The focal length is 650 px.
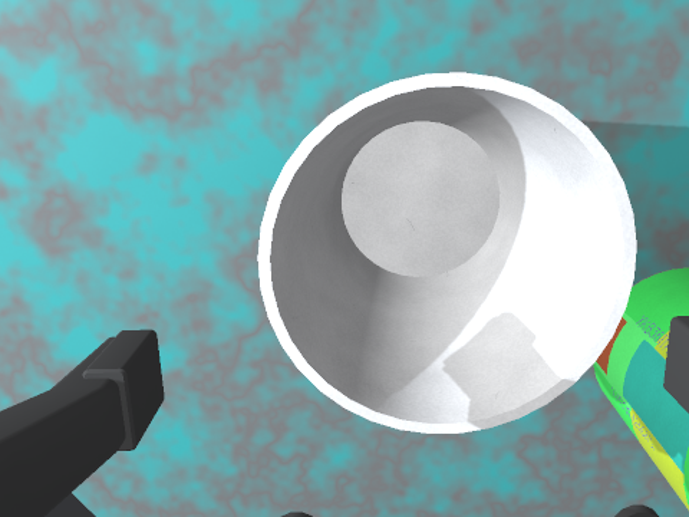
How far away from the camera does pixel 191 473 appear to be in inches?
10.99

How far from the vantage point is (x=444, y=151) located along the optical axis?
0.763 feet

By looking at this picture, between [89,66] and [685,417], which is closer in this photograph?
[685,417]

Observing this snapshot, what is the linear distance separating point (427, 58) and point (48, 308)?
0.581 ft

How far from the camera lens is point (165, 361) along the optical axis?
0.869ft

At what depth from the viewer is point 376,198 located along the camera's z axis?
23.8cm

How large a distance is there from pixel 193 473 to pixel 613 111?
223 millimetres

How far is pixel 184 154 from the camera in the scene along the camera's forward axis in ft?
0.790

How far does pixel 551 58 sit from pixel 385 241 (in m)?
0.088

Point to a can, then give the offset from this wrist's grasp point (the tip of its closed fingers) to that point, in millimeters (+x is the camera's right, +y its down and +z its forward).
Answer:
(659,418), offset (81, 28, 64)

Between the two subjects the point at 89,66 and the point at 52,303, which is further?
the point at 52,303

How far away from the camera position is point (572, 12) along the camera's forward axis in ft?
0.727

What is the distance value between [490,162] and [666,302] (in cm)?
7.7

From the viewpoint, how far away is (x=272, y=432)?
0.893ft

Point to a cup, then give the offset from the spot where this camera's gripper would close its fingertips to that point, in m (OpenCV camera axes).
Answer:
[447, 253], offset (0.025, -0.022, 0.114)

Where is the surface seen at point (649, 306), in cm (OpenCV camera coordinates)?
(10.6, 1.7, 22.5)

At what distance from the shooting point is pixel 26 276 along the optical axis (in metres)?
0.257

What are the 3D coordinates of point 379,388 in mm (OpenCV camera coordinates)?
(10, 36, 179)
